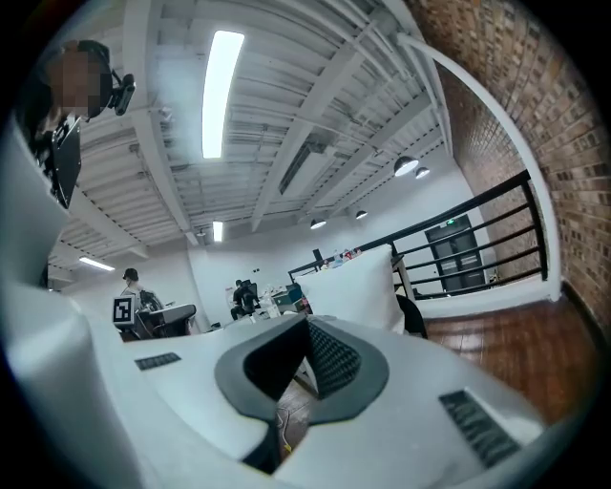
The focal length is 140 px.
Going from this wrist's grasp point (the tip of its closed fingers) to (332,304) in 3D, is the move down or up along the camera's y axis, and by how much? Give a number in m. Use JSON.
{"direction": "down", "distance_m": 0.173}

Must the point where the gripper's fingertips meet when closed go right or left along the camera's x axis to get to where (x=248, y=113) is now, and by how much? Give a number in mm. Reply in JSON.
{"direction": "left", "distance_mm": 734}

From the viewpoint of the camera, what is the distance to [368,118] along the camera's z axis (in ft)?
6.573

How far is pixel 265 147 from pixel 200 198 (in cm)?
174.5

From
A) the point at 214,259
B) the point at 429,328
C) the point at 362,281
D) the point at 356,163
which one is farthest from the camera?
the point at 214,259

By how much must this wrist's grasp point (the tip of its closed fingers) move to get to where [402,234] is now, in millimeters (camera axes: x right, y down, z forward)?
(987, -126, 1200)

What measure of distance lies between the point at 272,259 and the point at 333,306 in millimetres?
4784

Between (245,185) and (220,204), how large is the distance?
0.871 m

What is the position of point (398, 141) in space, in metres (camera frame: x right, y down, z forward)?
(2.470, -2.666, 2.998)

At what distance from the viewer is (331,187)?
158.97 inches

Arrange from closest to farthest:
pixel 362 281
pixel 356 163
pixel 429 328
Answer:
pixel 362 281
pixel 429 328
pixel 356 163

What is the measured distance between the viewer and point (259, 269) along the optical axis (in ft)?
15.512

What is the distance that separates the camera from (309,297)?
22.05 inches

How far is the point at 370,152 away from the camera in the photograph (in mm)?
2792

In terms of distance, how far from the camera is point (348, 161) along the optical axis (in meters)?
3.318

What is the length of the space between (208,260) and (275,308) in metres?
4.147

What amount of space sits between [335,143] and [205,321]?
547.6cm

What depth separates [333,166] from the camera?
3.423m

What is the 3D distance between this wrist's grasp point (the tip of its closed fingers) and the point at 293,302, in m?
0.941

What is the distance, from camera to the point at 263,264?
4873 millimetres

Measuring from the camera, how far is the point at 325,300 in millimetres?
512

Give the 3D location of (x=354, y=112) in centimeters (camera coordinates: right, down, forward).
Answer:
(76.7, -204.1, 175.3)

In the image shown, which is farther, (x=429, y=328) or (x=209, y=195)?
(x=209, y=195)

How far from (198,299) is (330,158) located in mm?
5041

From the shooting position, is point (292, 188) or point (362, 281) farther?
point (292, 188)

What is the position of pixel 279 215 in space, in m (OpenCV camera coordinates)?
(-1.003, -0.987, 5.301)
